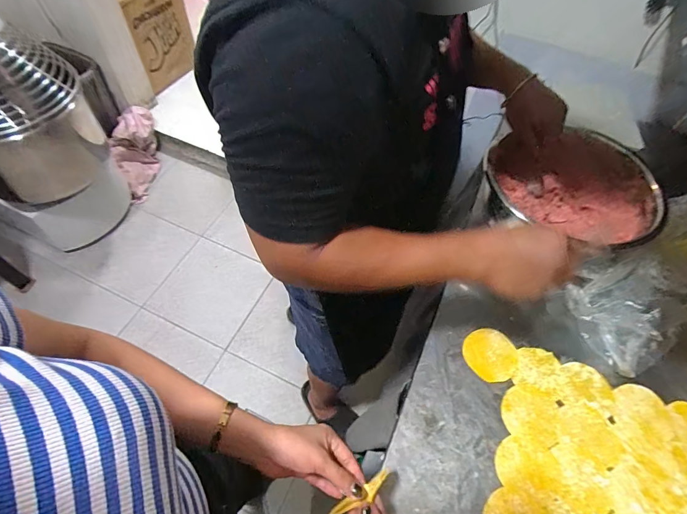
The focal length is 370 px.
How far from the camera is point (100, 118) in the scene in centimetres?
182.8

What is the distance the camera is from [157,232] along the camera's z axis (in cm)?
160.0

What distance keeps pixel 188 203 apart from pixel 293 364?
1.013 m

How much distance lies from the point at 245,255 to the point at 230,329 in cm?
33.7

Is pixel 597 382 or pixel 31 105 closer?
pixel 597 382

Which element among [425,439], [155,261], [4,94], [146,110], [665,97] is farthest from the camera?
[146,110]

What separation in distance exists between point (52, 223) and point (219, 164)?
0.766m

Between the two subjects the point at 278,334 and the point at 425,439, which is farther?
the point at 278,334

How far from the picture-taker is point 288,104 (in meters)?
0.372

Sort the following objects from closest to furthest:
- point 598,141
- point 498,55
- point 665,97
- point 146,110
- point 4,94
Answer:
point 498,55
point 598,141
point 665,97
point 4,94
point 146,110

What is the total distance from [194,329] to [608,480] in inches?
52.51

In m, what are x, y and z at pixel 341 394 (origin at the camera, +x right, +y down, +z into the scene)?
(-0.007, 0.469, 1.245)

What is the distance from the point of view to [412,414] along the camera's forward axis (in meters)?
0.522

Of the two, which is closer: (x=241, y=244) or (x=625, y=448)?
(x=625, y=448)

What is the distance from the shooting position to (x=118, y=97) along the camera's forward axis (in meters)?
2.063

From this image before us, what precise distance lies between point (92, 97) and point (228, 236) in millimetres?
1232

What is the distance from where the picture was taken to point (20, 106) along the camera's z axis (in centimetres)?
117.8

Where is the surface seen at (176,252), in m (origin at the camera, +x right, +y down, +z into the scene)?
(-0.729, -0.020, 1.582)

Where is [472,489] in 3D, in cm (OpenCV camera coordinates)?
(16.7, 30.2, 47.9)

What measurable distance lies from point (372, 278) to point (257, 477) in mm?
969

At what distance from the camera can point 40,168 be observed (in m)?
1.376

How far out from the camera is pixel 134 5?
1.695 metres

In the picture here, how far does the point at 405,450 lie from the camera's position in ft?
1.629
